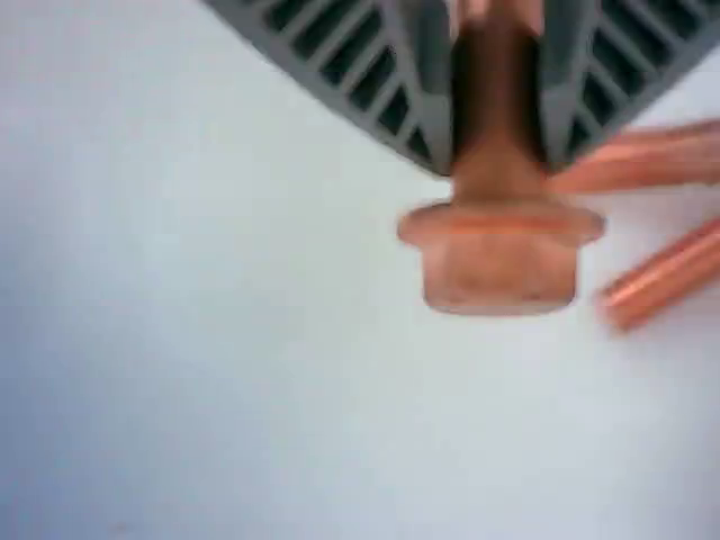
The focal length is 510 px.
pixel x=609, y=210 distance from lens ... 0.190m
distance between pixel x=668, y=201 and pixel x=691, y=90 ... 0.039m
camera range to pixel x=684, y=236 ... 0.194m
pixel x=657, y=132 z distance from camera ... 0.184m
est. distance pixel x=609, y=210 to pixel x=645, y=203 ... 0.013m
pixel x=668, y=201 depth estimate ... 0.190m
